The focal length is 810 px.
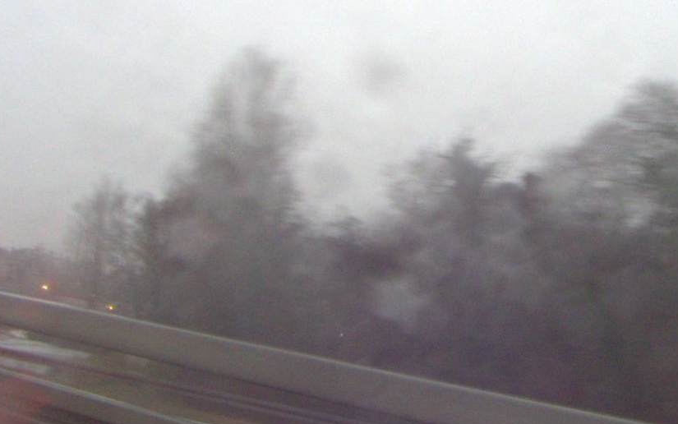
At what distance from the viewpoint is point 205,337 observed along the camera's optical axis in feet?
13.7

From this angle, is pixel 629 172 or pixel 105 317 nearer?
pixel 105 317

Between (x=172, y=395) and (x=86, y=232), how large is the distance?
1035 inches

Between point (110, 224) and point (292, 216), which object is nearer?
point (110, 224)

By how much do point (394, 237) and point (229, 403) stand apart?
3530 cm

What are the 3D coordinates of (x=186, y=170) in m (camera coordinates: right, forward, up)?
(-9.76, 54.35, 2.50)

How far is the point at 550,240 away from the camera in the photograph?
1735 inches

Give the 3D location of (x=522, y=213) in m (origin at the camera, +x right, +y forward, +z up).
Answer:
(9.94, 43.32, -0.04)

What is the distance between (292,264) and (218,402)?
5390cm

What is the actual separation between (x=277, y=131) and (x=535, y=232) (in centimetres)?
1811

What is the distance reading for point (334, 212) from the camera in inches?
2248

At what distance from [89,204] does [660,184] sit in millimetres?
39197

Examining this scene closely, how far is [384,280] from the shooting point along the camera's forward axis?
128ft

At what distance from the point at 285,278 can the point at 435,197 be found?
16.6 metres

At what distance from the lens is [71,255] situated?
95.5ft

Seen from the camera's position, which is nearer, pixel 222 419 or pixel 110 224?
pixel 222 419

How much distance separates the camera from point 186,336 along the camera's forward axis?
4.26 meters

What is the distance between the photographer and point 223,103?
168 ft

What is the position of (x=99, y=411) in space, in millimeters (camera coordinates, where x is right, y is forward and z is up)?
(-8316, 28714, -6721)

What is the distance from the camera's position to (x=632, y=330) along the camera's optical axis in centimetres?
2439

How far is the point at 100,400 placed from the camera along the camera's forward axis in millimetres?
28749

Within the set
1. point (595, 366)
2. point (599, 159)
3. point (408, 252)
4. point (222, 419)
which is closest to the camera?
point (222, 419)

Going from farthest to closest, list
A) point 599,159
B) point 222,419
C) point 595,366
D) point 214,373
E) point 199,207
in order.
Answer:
point 599,159, point 199,207, point 595,366, point 222,419, point 214,373
